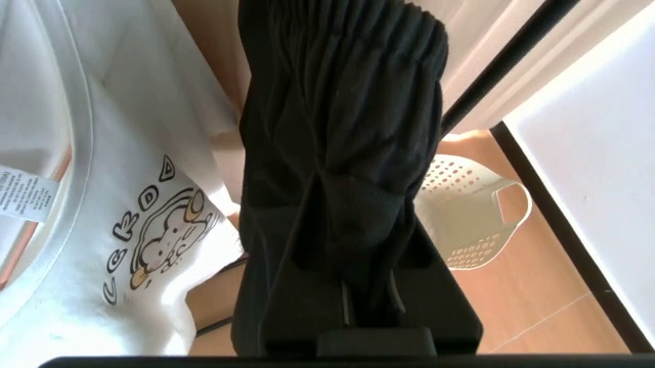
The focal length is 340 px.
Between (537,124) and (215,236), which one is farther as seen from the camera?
(537,124)

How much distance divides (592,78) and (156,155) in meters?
1.452

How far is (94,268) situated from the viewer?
0.320 meters

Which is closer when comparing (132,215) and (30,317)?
(30,317)

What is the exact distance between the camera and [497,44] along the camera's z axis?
843 mm

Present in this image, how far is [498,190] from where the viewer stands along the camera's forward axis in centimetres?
116.9

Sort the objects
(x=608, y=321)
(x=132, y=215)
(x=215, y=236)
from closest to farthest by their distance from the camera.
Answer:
(x=132, y=215) < (x=215, y=236) < (x=608, y=321)

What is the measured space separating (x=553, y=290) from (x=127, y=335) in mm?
1583

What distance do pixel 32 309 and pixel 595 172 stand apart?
63.69 inches

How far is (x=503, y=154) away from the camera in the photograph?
65.98 inches

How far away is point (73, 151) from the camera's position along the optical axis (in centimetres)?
25.6

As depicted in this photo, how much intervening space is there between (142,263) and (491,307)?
4.356 ft

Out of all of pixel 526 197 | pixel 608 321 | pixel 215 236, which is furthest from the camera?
pixel 608 321

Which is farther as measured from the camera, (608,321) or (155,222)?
(608,321)

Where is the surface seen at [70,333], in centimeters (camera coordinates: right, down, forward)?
(-23.4, 13.8, 30.3)

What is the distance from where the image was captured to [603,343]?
1321mm

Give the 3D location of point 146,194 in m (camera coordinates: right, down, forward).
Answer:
(-0.198, 0.013, 0.369)

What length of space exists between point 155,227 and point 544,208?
1648 mm

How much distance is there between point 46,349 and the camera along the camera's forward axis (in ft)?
0.915

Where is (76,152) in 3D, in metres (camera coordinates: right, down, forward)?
(-0.195, -0.024, 0.259)

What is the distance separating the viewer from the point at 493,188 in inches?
45.75

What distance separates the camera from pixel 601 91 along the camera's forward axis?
1175 mm

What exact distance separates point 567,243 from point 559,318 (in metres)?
0.325
